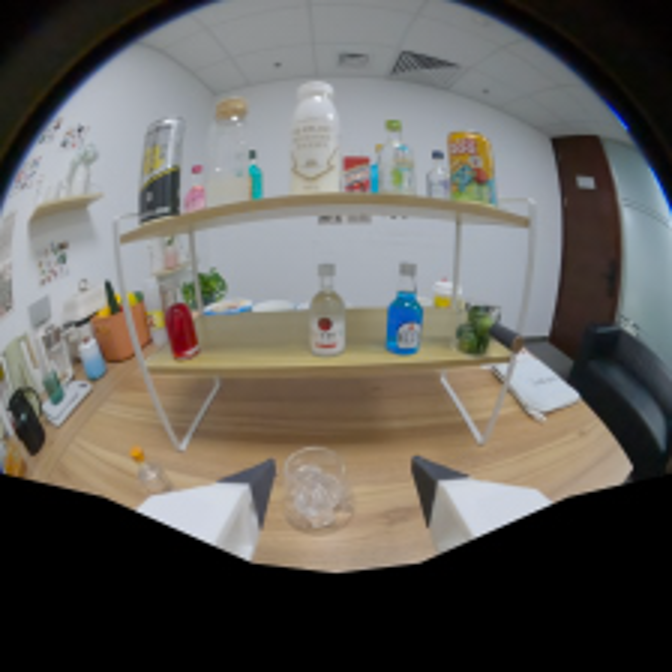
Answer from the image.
What depth would a depth sensor at the camera report for the surface at <316, 472>? In millimeters, please. Just the number.

273

checking depth order, the surface at <424, 178> or the surface at <142, 397> nearer the camera?

surface at <142, 397>

The surface at <136, 316> — depth? In millimeters, please. Just the number.

639

